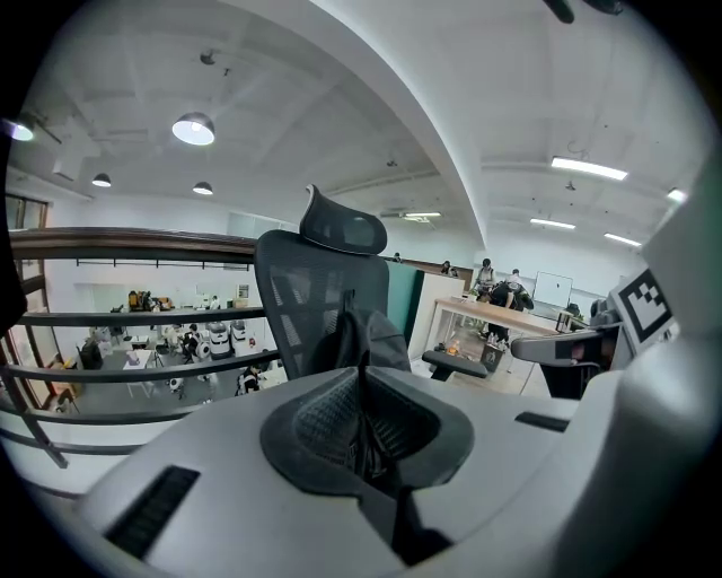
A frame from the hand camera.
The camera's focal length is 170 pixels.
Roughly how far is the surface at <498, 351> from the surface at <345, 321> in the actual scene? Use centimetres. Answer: 206.9 centimetres
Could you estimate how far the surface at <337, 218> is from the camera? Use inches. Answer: 18.4 inches
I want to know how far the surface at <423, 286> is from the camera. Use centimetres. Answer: 114.3 centimetres
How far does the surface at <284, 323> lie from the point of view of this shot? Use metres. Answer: 0.317 metres
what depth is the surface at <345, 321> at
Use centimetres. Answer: 41.9 centimetres
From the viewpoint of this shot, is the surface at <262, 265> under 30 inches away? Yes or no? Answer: yes
